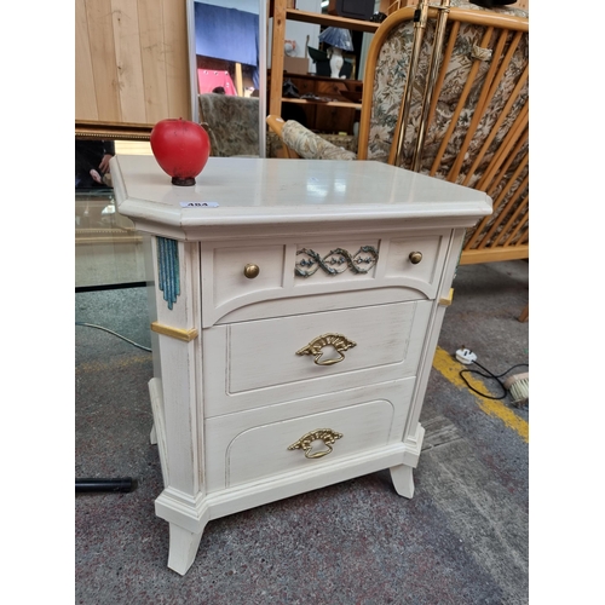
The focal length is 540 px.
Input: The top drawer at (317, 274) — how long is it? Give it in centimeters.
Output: I'd put the top drawer at (317, 274) at 35.2 cm.
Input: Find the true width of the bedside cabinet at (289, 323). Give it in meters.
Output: Maybe 0.544 m.
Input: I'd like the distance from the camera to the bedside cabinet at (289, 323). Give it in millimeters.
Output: The bedside cabinet at (289, 323) sits about 810 mm away.
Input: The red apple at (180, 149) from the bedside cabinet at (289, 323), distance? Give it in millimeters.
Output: 292 mm or so.
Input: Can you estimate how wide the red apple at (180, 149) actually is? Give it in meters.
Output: Around 0.075 m across.
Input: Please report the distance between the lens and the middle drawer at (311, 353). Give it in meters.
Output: Close to 0.849 m.
